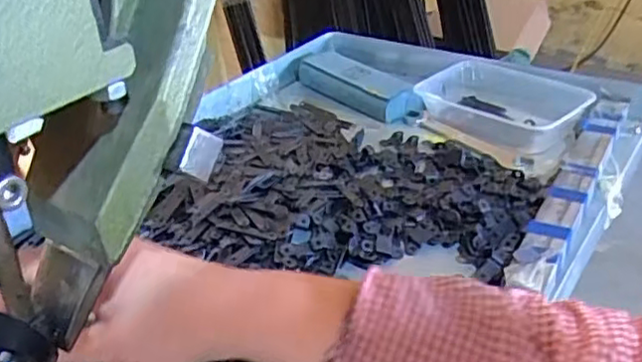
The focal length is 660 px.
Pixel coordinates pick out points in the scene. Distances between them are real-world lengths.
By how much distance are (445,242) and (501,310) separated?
0.631ft

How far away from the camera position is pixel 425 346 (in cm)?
32.1

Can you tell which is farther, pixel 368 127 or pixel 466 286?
pixel 368 127

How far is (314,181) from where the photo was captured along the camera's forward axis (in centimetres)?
58.1

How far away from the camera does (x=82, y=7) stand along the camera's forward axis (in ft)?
0.717

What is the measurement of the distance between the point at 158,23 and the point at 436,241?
32.3cm

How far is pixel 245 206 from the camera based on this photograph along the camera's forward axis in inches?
21.44

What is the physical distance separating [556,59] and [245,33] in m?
1.597

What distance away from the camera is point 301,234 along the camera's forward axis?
1.668 feet

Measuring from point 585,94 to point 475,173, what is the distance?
18.2 centimetres

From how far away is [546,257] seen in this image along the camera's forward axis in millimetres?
472

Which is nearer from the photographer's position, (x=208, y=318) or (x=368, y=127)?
(x=208, y=318)

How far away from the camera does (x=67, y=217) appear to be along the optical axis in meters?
0.276

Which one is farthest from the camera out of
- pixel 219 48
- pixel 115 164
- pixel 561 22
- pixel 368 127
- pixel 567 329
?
pixel 561 22

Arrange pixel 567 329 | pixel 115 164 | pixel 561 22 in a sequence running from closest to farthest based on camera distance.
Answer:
pixel 115 164
pixel 567 329
pixel 561 22

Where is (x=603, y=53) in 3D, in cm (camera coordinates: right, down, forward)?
(115.4, -52.1, 269.2)

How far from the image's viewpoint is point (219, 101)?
727 millimetres

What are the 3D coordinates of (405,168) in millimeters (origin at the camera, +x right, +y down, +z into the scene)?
(79, -12, 616)

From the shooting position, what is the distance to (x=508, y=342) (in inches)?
12.54

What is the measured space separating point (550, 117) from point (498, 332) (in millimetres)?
440

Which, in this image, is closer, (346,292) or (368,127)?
(346,292)

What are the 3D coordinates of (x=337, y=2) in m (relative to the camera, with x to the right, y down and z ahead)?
(0.043, -0.473, 1.748)

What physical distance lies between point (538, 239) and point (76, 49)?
375 millimetres
